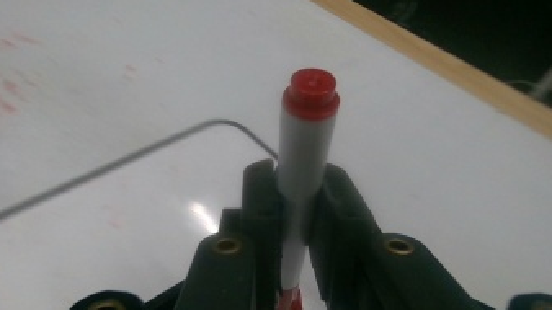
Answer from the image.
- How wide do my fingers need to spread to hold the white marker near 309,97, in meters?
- 0.011 meters
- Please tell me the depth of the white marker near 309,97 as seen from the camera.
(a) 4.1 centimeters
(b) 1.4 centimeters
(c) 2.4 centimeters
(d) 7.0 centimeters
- d
